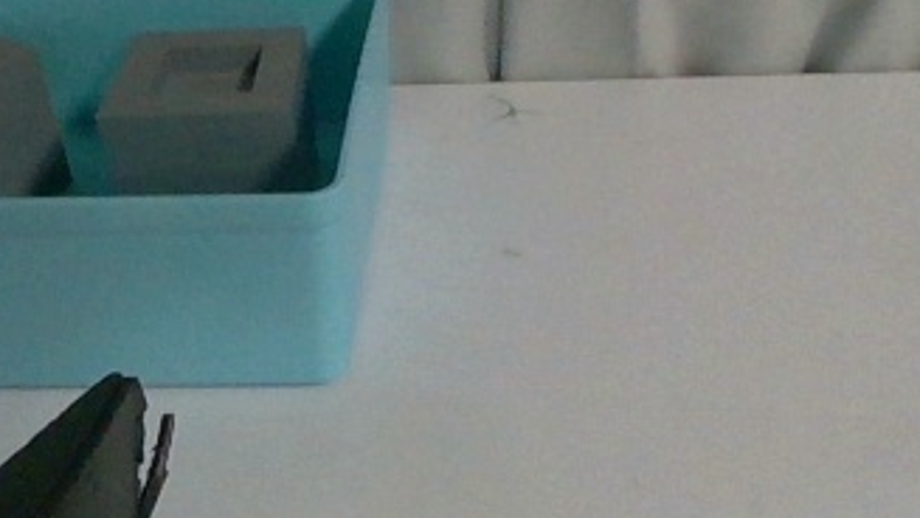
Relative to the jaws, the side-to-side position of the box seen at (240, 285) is 9.6 cm to the left.
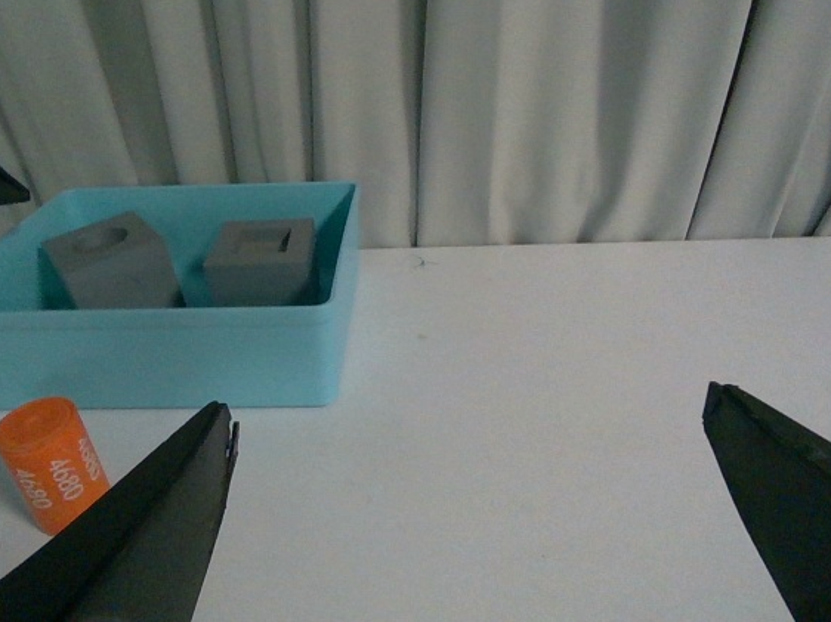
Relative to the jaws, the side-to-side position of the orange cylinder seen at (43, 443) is 21.4 cm to the left.
